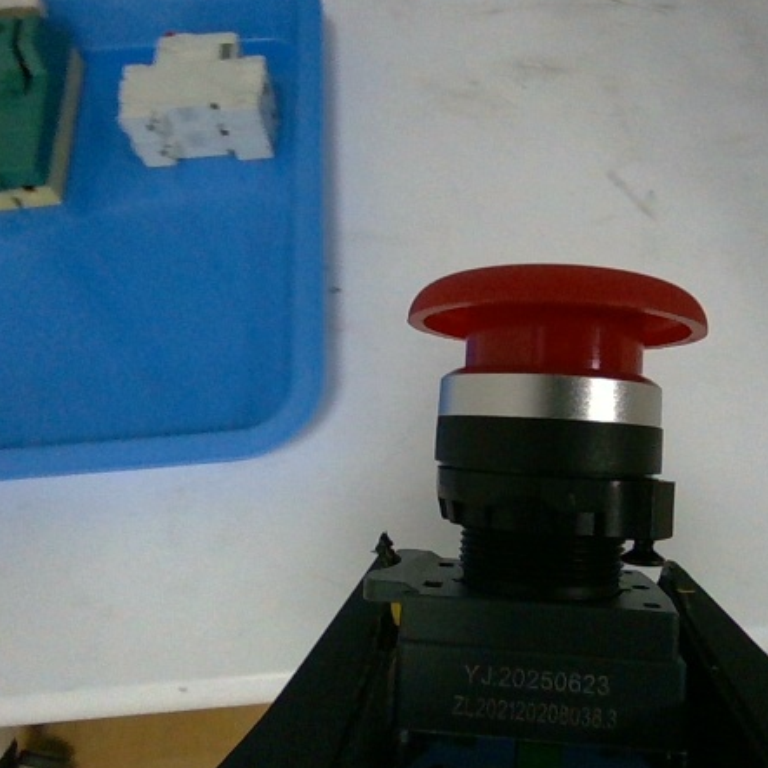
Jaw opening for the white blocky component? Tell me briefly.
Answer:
8.0 cm, roughly.
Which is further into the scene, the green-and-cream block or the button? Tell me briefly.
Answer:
The farther one is the green-and-cream block.
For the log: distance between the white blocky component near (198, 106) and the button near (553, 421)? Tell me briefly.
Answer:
Looks like 36.6 cm.
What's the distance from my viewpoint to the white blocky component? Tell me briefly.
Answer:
Close to 36.9 cm.
